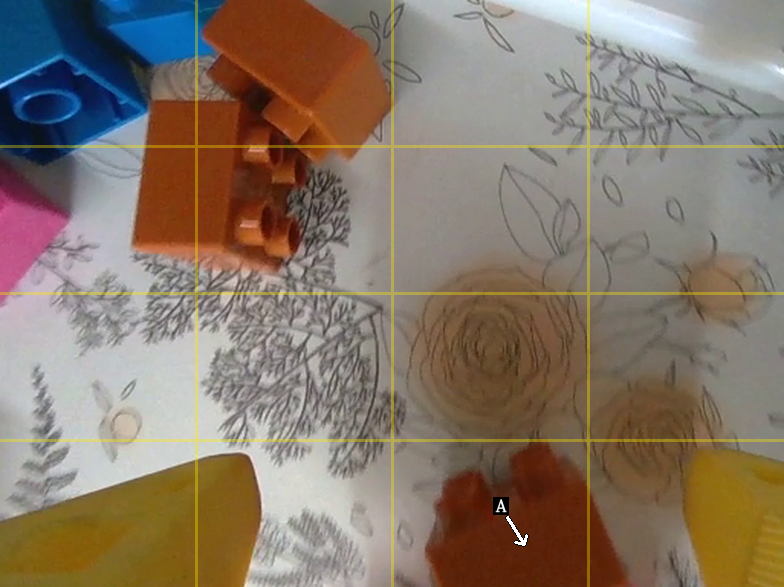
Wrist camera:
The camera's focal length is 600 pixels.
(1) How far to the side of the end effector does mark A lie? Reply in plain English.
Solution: The TCP must translate sideways to align with mark A, by 0.9 centimeters right.
